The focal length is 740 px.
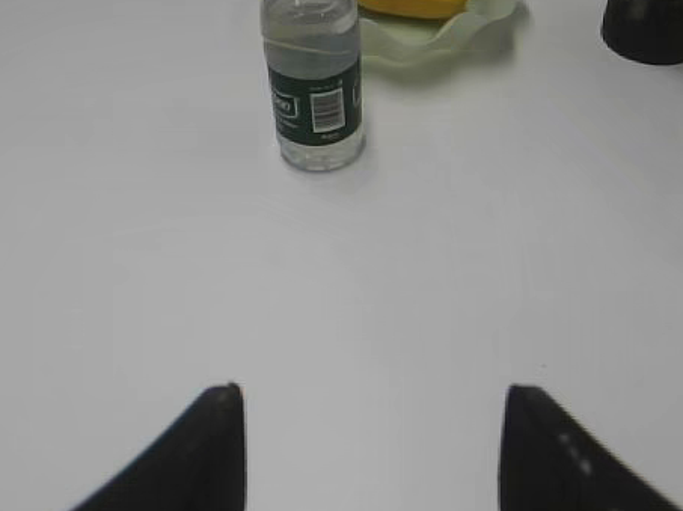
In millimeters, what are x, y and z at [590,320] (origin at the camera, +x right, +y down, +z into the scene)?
(139, 36, 414)

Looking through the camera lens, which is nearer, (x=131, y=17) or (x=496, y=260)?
(x=496, y=260)

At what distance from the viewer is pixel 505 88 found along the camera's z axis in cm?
55.0

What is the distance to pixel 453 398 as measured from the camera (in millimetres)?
387

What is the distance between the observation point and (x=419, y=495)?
1.166 ft

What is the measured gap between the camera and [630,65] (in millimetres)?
561

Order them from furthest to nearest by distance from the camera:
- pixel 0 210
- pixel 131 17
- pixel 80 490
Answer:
pixel 131 17, pixel 0 210, pixel 80 490

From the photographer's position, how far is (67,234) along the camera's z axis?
475 mm

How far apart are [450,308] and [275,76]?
17.6 cm

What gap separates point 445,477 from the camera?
1.184 ft

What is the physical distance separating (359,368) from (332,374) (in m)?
0.015

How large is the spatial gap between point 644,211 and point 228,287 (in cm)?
26.3

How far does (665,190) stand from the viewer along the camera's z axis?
47.6 centimetres

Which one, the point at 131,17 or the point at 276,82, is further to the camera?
the point at 131,17

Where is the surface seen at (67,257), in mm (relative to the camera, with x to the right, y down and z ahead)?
(-169, 1, 462)

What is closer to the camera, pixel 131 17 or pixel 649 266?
pixel 649 266

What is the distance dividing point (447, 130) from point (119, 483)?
46.0cm

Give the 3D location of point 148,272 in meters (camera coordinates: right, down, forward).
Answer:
(-0.117, 0.010, 0.452)

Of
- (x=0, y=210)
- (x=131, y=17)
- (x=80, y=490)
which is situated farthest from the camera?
(x=131, y=17)

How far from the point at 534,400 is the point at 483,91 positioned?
0.468 m

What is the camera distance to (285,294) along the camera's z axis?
1.428 feet

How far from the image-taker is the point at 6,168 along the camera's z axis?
0.516 m

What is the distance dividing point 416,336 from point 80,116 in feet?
1.012
